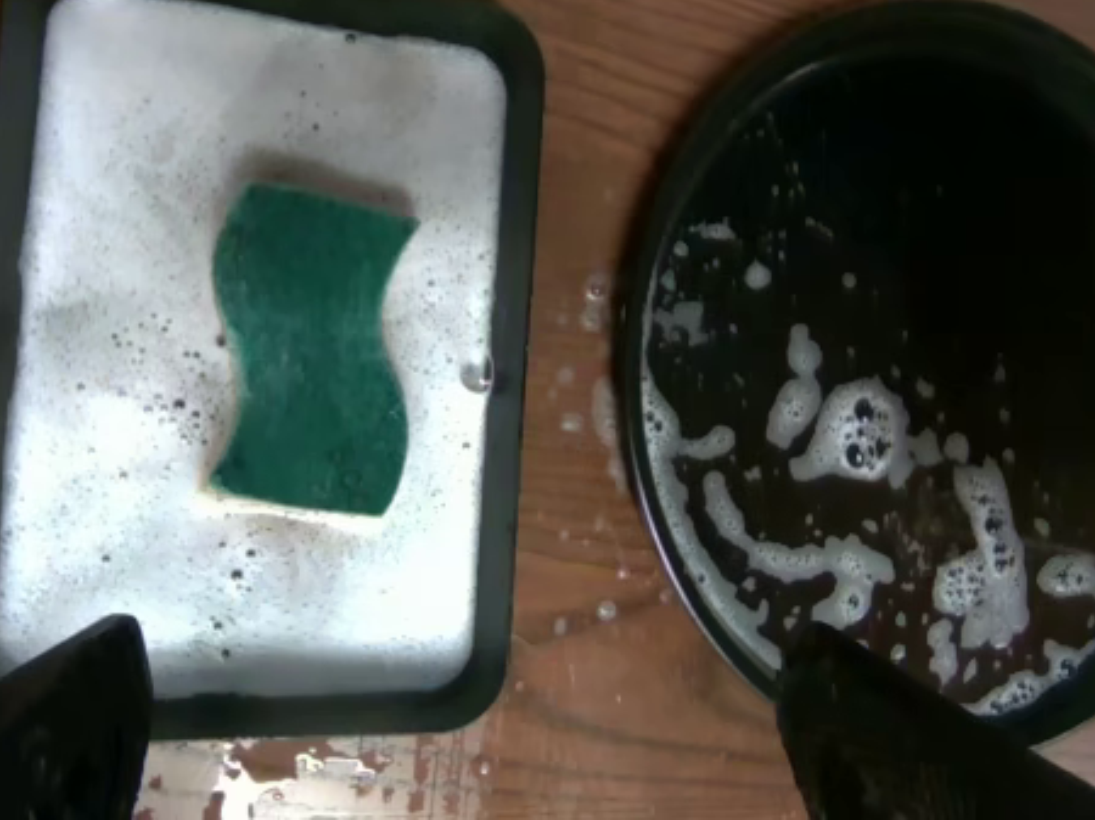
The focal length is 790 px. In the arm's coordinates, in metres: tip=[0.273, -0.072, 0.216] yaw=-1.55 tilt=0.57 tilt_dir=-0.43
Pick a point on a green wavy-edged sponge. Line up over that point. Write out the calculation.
Green wavy-edged sponge: at (315, 346)
Going straight down, the gripper lands at: (313, 502)
Offset right in the picture ≈ -0.001 m
Offset up in the picture ≈ 0.056 m
Picture right, in the arm's axes = (cos(yaw), sin(yaw)) = (cos(-1.55), sin(-1.55)) = (0.021, -1.000)
Picture up, in the arm's axes = (-sin(yaw), cos(yaw)) = (1.000, 0.021)
Move = offset right · picture right + offset up · picture up = -0.001 · (0.021, -1.000) + 0.056 · (1.000, 0.021) = (0.056, 0.002) m
Goal = tip + move = (0.273, -0.072) + (0.056, 0.002) = (0.329, -0.070) m
Length of the move = √(0.056² + 0.002²) = 0.056 m
Lined up to begin with (within 0.02 m)? 0.056 ≥ 0.02, so no
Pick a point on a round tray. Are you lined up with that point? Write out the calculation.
Round tray: at (947, 212)
Going straight down, the gripper lands at: (313, 502)
Offset right in the picture ≈ 0.307 m
Offset up in the picture ≈ 0.136 m
Picture right, in the arm's axes = (cos(yaw), sin(yaw)) = (cos(-1.55), sin(-1.55)) = (0.021, -1.000)
Picture up, in the arm's axes = (-sin(yaw), cos(yaw)) = (1.000, 0.021)
Move = offset right · picture right + offset up · picture up = 0.307 · (0.021, -1.000) + 0.136 · (1.000, 0.021) = (0.142, -0.304) m
Goal = tip + move = (0.273, -0.072) + (0.142, -0.304) = (0.415, -0.376) m
Length of the move = √(0.142² + (-0.304)²) = 0.336 m
Lined up (within 0.02 m)? 0.336 ≥ 0.02, so no
